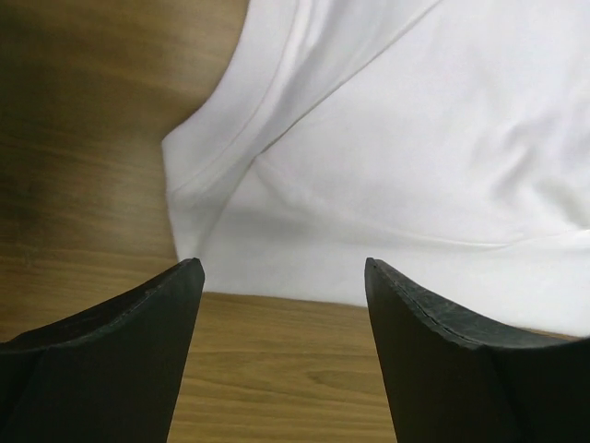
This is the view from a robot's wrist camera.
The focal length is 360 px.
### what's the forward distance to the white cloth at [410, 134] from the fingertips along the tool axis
7.4 cm in the pointing direction.

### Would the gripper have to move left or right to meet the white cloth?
Right for the white cloth.

